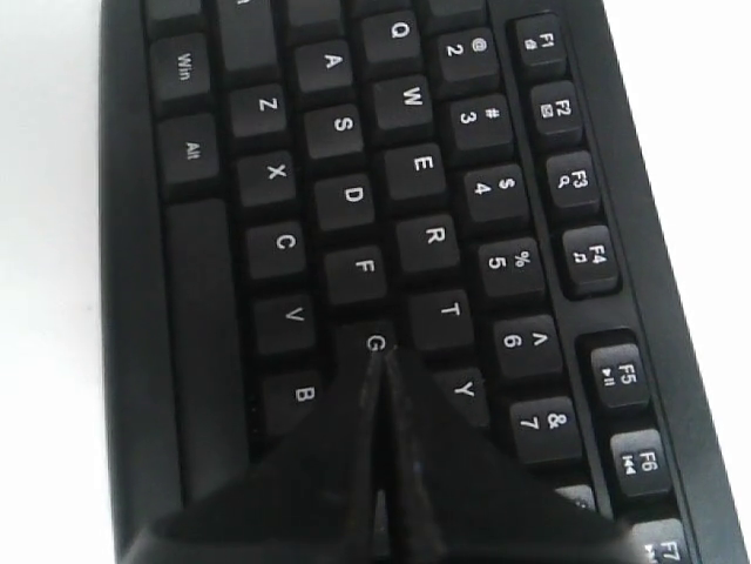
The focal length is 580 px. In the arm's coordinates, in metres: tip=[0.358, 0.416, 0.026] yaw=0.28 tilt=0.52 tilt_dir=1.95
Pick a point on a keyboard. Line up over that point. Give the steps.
Keyboard: pixel (407, 173)
Going straight down, the gripper lands at: (384, 412)
Error right in the picture ≈ 0.004 m
Error up in the picture ≈ 0.059 m
Picture right, in the arm's axes = (cos(yaw), sin(yaw)) = (cos(0.28), sin(0.28)) = (0.961, 0.276)
Picture up, in the arm's axes = (-sin(yaw), cos(yaw)) = (-0.276, 0.961)
Move = error right × picture right + error up × picture up = 0.004 × (0.961, 0.276) + 0.059 × (-0.276, 0.961) = (-0.012, 0.058) m
Target = tip + move = (0.358, 0.416) + (-0.012, 0.058) = (0.346, 0.474) m
Distance to move = √((-0.012)² + 0.058²) = 0.059 m
Lined up to begin with (within 0.02 m)? 0.059 ≥ 0.02, so no
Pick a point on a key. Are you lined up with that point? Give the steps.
Key: pixel (543, 423)
Going straight down, the gripper lands at: (384, 412)
Error right in the picture ≈ 0.036 m
Error up in the picture ≈ -0.001 m
Picture right, in the arm's axes = (cos(yaw), sin(yaw)) = (cos(0.28), sin(0.28)) = (0.961, 0.276)
Picture up, in the arm's axes = (-sin(yaw), cos(yaw)) = (-0.276, 0.961)
Move = error right × picture right + error up × picture up = 0.036 × (0.961, 0.276) + (-0.001) × (-0.276, 0.961) = (0.035, 0.009) m
Target = tip + move = (0.358, 0.416) + (0.035, 0.009) = (0.393, 0.425) m
Distance to move = √(0.035² + 0.009²) = 0.036 m
Lined up (within 0.02 m)? 0.036 ≥ 0.02, so no
